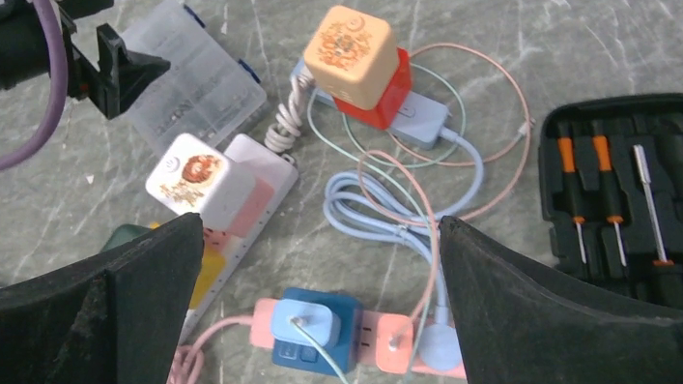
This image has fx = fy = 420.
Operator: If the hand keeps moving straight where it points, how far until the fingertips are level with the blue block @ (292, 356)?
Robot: 0.016 m
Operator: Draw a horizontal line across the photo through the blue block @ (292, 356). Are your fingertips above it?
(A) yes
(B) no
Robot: A
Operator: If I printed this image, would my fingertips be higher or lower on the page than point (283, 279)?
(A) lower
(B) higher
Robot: B
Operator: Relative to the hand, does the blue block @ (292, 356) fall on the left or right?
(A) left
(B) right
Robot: A
